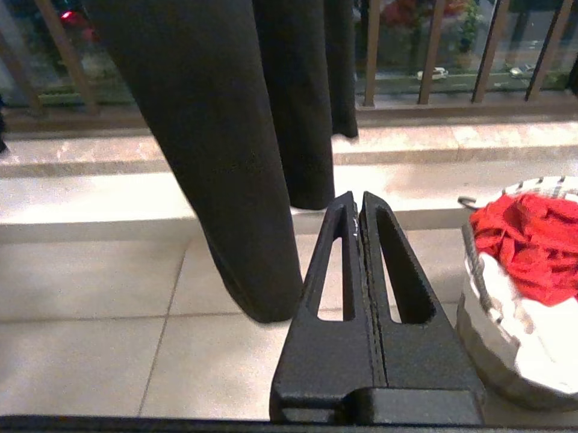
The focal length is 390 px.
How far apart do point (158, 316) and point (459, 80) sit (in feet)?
2.856

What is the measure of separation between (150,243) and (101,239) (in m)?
0.134

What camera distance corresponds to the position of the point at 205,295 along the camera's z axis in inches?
36.94

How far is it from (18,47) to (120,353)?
0.686m

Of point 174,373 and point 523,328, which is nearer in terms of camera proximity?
point 523,328

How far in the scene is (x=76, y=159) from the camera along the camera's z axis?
0.898 metres

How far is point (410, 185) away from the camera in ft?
3.149

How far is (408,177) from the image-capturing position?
0.940 m

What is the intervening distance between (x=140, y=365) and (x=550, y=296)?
75.4 cm

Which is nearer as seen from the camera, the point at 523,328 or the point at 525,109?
the point at 523,328

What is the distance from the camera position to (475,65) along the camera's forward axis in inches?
34.06

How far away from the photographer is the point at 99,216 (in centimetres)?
104.7

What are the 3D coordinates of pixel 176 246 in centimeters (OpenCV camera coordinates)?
(-28.7, 7.6, 104.7)

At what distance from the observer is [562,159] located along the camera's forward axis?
87.0 cm

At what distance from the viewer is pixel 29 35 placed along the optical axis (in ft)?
2.901

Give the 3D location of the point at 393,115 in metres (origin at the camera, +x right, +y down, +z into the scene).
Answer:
(0.244, -0.237, 0.910)

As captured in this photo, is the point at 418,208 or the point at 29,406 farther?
the point at 418,208
